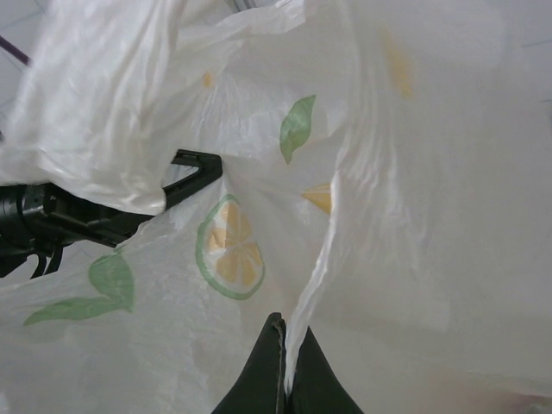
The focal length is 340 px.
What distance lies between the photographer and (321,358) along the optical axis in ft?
0.220

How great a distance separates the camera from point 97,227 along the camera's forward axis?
214mm

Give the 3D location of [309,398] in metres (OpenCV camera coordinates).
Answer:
(0.005, 0.031, 0.054)

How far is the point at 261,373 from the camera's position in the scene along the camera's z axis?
0.062 meters

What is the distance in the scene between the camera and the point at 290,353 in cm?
7.0

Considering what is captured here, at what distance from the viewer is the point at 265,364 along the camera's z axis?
65mm

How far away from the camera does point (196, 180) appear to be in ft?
0.727

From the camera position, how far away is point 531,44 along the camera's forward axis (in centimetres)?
42.6

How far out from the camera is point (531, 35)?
16.54 inches
